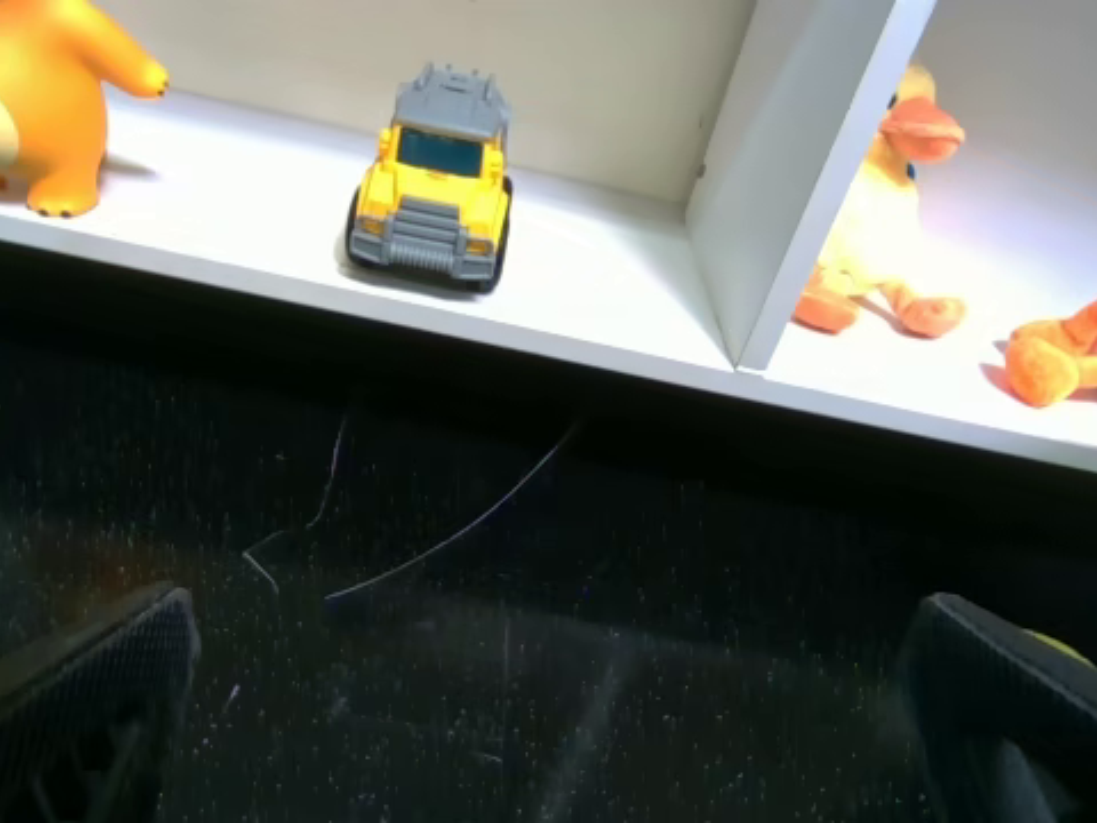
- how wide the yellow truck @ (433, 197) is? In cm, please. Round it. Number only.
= 5
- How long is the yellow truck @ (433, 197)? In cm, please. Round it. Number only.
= 8
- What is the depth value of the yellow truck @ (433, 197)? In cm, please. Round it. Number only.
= 27
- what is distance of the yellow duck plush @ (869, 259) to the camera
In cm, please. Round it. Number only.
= 35
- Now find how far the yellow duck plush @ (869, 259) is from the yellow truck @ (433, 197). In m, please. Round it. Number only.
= 0.21
